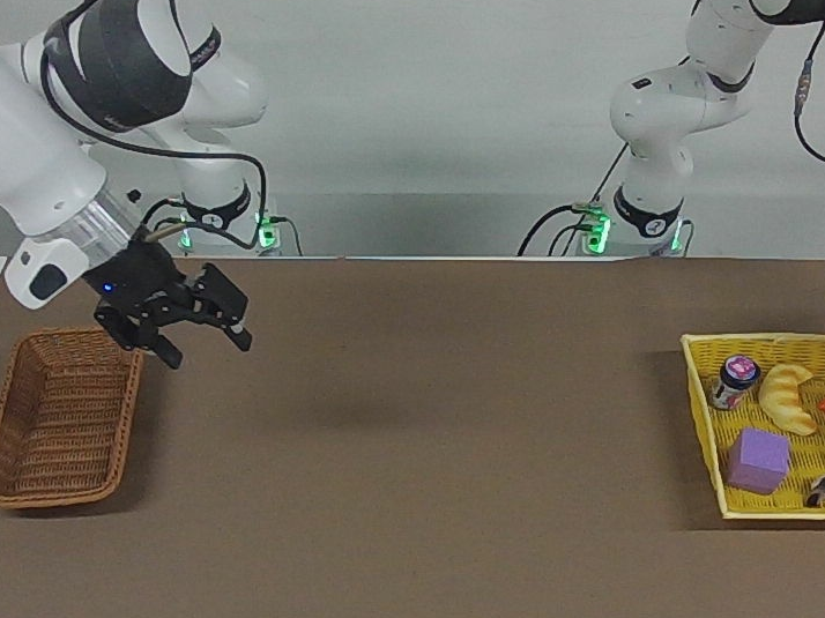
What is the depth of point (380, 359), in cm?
111.5
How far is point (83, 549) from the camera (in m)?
0.92
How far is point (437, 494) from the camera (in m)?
0.98
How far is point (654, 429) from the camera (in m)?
1.04
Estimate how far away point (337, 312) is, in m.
1.17
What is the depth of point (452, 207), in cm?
195.7
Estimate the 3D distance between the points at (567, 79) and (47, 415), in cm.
132.2
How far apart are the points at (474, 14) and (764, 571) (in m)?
1.25
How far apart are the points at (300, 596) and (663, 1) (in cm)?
141.6
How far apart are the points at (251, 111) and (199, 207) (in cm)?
22.9
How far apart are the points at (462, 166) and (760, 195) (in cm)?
82.8
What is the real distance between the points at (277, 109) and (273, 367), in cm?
88.0
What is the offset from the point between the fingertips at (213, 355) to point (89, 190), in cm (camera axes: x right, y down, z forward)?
-5.1, -12.8, -17.7
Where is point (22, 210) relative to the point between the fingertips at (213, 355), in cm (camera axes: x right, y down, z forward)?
-9.8, -10.7, -19.3
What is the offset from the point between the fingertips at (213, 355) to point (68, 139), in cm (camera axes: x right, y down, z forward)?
-6.2, -16.6, -18.9
